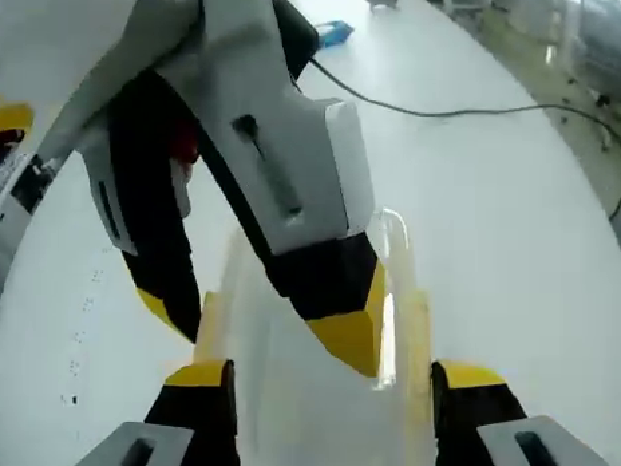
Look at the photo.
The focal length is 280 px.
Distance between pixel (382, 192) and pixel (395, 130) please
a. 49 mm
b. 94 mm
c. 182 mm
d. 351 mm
b. 94 mm
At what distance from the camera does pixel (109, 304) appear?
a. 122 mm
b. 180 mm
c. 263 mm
c. 263 mm
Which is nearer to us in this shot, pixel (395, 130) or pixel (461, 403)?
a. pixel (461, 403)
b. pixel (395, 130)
a. pixel (461, 403)
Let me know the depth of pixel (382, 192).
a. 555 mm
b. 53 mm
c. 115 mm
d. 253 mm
d. 253 mm
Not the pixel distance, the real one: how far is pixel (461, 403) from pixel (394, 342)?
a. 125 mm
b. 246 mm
a. 125 mm
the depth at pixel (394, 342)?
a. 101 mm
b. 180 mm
b. 180 mm
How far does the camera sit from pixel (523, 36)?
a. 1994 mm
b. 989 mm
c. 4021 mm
a. 1994 mm
